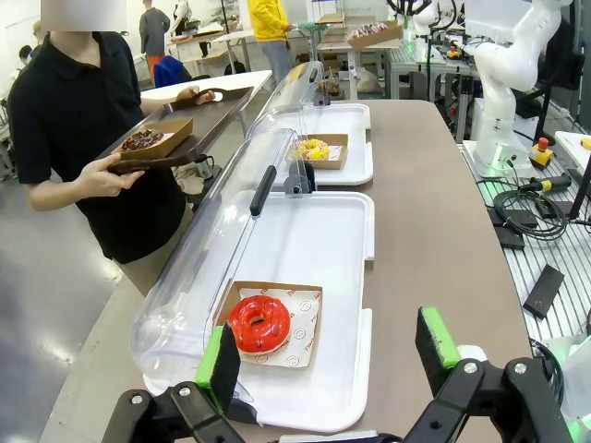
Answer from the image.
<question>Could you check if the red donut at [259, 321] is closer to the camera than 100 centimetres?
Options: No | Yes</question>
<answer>Yes</answer>
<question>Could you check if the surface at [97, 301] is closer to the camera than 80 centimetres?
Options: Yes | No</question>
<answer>No</answer>
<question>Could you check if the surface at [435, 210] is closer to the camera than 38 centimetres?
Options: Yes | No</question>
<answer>No</answer>
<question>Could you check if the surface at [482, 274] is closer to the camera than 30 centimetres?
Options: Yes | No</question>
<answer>No</answer>
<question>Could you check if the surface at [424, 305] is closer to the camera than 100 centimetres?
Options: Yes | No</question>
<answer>Yes</answer>
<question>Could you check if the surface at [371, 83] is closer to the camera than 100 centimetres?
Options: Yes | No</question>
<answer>No</answer>
